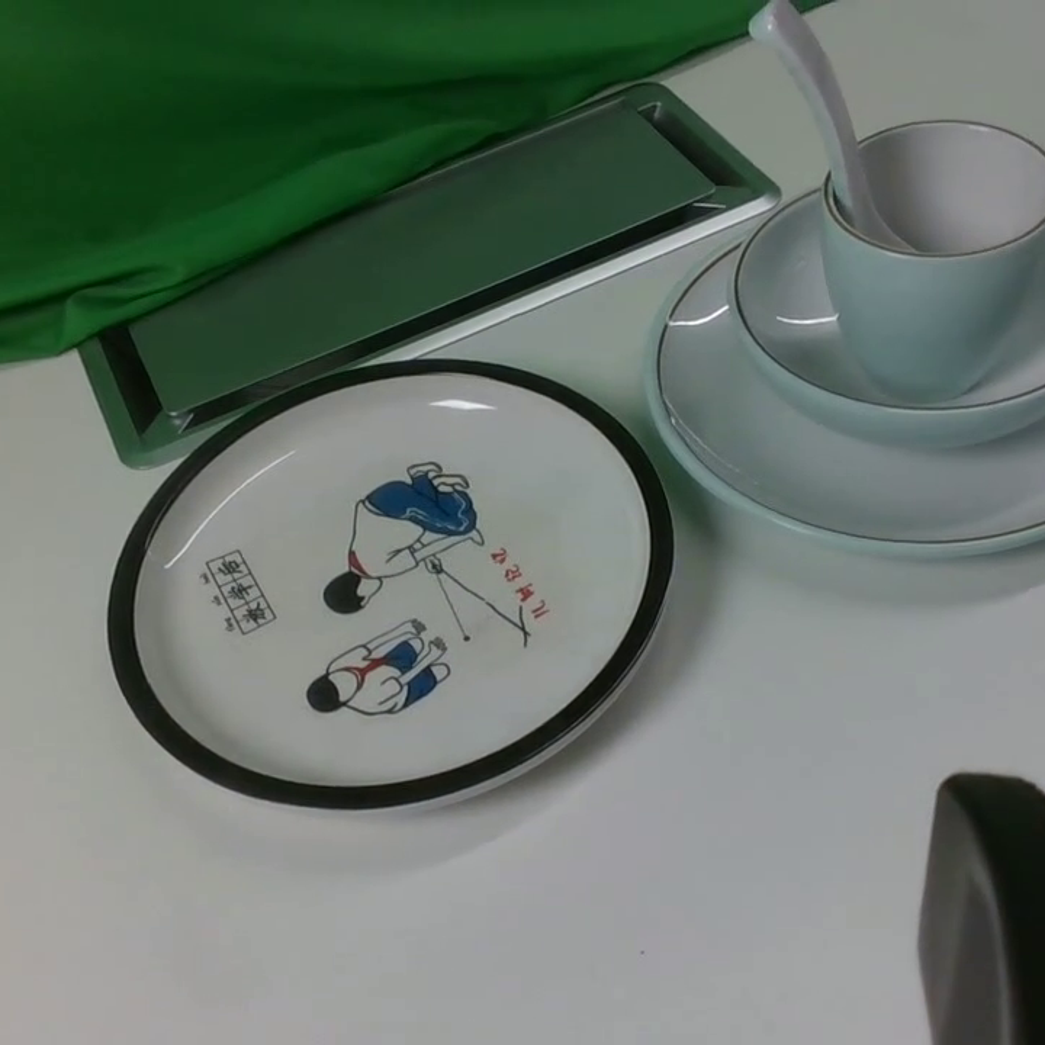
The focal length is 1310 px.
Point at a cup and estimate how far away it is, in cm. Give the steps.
Location: (962, 179)
Opposite edges: (865, 371), (976, 124)
Size in the image = √((976 - 865)² + (371 - 124)²) = 271 px
Actual size ≈ 8.7 cm
Distance from the camera = focal length · actual size / size in the image = 1310 · 8.7 / 271 = 42.1 cm
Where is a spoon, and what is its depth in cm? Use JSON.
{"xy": [841, 135], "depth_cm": 41.2}
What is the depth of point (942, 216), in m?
0.45
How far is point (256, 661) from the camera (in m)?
0.44
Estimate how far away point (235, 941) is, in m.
0.38
